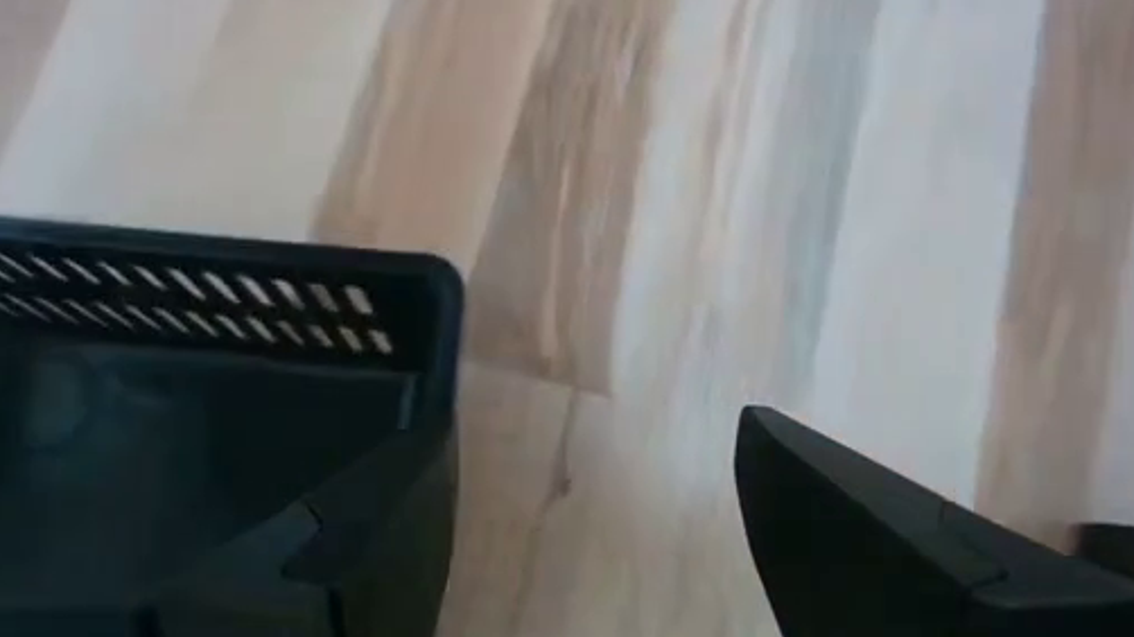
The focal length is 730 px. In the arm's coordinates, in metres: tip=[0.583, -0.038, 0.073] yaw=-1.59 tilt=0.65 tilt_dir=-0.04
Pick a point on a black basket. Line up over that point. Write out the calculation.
Black basket: pixel (127, 412)
Going straight down, the gripper lands at: (563, 475)
Offset right in the image ≈ -0.107 m
Offset up in the image ≈ 0.014 m
Image right, in the arm's axes = (cos(yaw), sin(yaw)) = (cos(-1.59), sin(-1.59)) = (-0.019, -1.000)
Image up, in the arm's axes = (-sin(yaw), cos(yaw)) = (1.000, -0.019)
Move = offset right × image right + offset up × image up = -0.107 × (-0.019, -1.000) + 0.014 × (1.000, -0.019) = (0.016, 0.107) m
Target = tip + move = (0.583, -0.038) + (0.016, 0.107) = (0.599, 0.069) m
Distance to move = √(0.016² + 0.107²) = 0.108 m
Lined up already (within 0.02 m)? 0.108 ≥ 0.02, so no
